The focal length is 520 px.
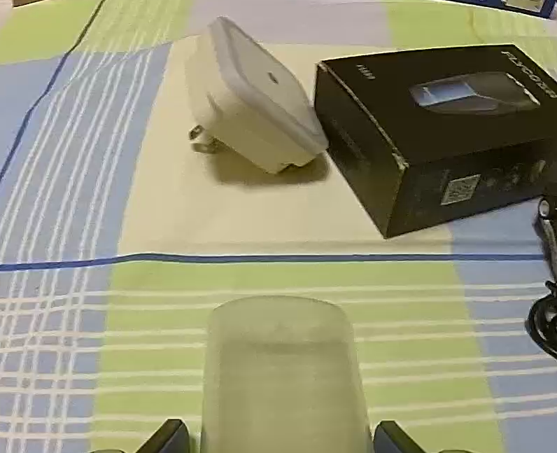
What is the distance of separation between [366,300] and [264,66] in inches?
4.48

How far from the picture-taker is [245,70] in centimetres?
21.0

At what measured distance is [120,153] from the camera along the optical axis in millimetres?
251

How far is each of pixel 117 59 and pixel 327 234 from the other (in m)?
0.186

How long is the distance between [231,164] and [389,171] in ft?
0.263

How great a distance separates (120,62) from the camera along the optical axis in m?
0.306

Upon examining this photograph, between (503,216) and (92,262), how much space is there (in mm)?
189

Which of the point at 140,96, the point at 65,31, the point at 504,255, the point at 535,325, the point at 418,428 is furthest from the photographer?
the point at 65,31

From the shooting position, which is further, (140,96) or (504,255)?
(140,96)

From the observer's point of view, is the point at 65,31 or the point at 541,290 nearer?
the point at 541,290

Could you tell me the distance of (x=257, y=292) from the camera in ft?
0.663

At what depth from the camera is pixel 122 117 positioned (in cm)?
26.9

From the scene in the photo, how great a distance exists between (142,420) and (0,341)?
2.72 inches

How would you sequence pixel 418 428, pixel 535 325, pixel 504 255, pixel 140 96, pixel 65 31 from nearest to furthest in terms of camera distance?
pixel 418 428, pixel 535 325, pixel 504 255, pixel 140 96, pixel 65 31

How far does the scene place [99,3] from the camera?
0.364 metres

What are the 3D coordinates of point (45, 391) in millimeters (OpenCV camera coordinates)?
(-85, 57, 169)

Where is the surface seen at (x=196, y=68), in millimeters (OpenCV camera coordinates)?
(-34, -68, 215)

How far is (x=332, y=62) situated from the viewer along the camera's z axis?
0.234 meters

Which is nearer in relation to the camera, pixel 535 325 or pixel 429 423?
pixel 429 423

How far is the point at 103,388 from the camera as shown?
0.172 m

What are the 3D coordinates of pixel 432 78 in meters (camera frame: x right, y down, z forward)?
(0.071, -0.070, 0.230)

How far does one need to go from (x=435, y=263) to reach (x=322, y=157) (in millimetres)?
76

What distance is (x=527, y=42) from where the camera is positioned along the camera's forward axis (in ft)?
1.193
